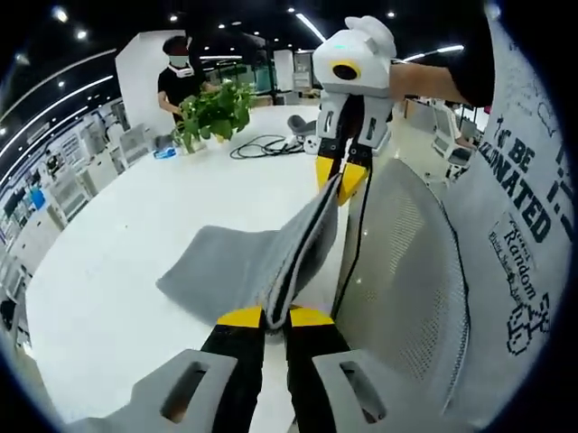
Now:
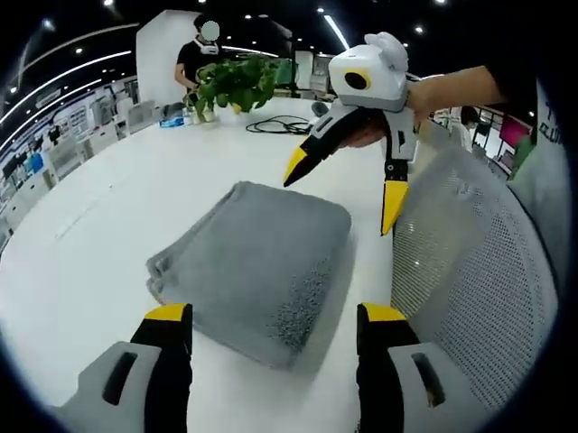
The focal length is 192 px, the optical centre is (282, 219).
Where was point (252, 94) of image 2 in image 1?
[230, 124]
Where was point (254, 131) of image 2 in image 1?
[237, 158]
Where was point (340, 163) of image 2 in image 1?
[308, 181]
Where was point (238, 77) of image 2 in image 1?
[215, 109]
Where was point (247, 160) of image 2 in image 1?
[232, 191]
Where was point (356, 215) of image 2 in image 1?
hidden
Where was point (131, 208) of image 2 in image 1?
[149, 244]
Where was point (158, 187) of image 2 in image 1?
[166, 224]
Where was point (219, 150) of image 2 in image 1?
[209, 183]
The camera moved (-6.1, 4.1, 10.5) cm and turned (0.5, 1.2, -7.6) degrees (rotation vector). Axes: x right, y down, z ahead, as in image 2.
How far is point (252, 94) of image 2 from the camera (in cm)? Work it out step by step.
Match in image 1: (230, 124)
Lens distortion: too large to triangulate
Depth ≈ 54.8 cm
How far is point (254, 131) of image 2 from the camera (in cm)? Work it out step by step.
Match in image 1: (237, 158)
Lens distortion: too large to triangulate
Depth ≈ 59.3 cm
